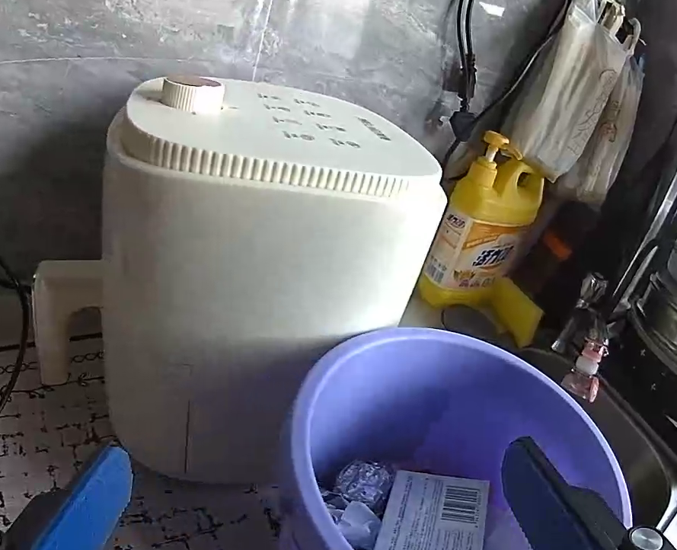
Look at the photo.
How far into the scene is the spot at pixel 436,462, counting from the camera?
12.7 inches
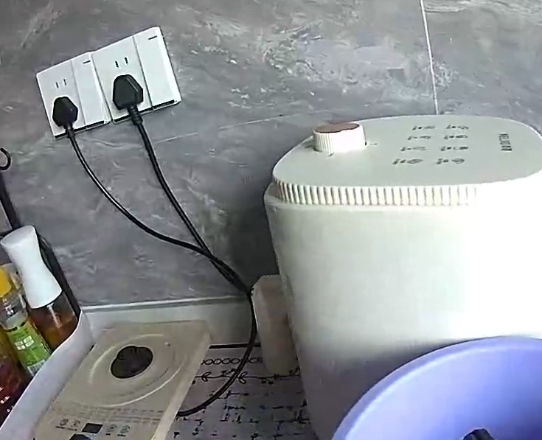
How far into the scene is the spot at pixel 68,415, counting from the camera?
17.7 inches
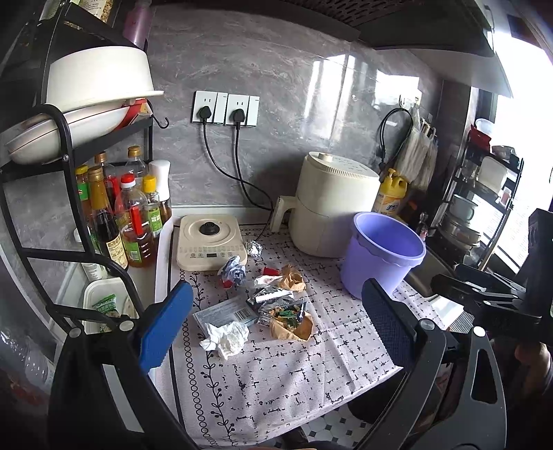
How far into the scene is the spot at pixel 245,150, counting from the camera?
23.1 inches
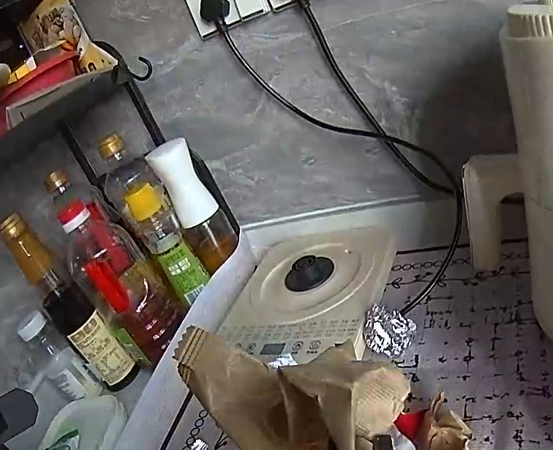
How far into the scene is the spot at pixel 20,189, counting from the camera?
21.8 inches
